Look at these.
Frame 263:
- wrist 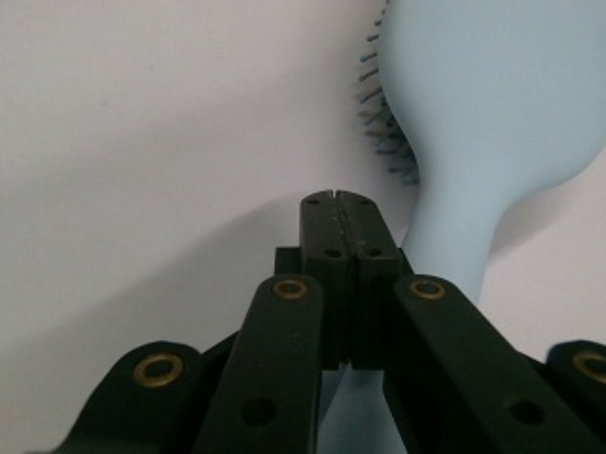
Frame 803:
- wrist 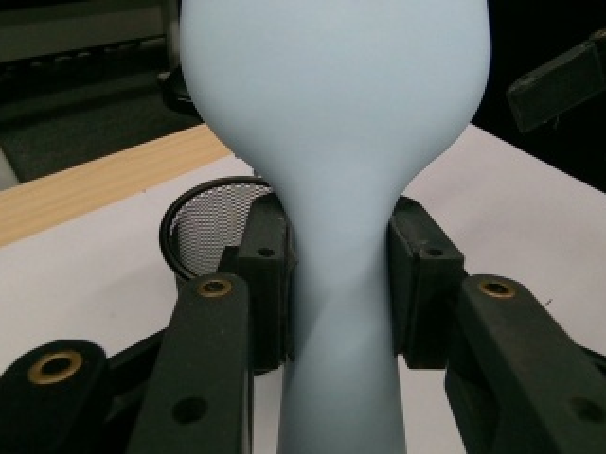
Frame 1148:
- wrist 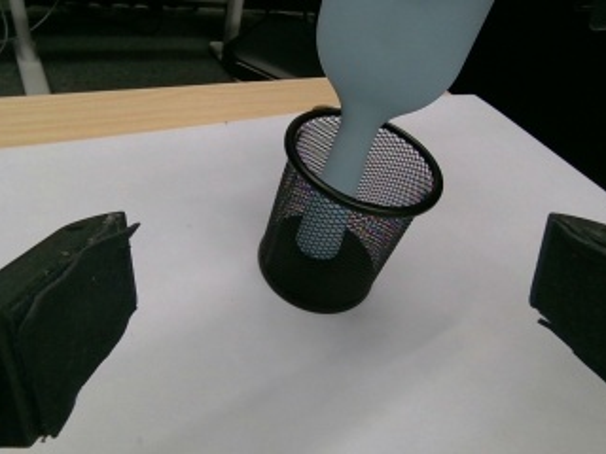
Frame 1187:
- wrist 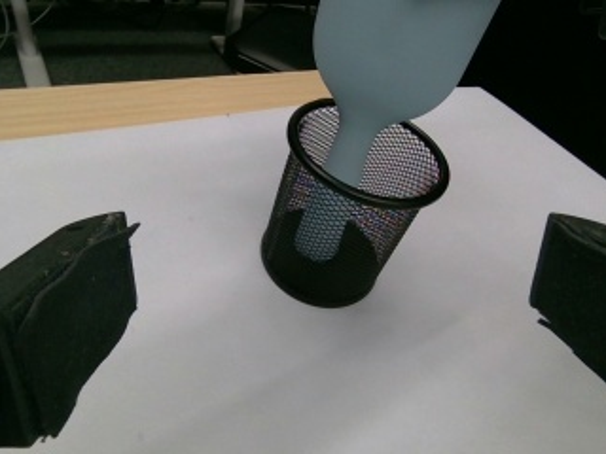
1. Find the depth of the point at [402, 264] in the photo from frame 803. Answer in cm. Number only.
8.7
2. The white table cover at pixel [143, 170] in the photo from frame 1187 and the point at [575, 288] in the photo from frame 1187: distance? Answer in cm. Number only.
28.6
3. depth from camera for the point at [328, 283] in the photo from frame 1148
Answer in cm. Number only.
24.5
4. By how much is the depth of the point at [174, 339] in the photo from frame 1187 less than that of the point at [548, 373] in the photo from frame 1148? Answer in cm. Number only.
5.7
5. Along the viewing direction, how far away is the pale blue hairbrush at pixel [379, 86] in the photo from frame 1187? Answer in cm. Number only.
18.3
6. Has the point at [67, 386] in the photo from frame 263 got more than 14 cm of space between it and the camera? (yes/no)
no
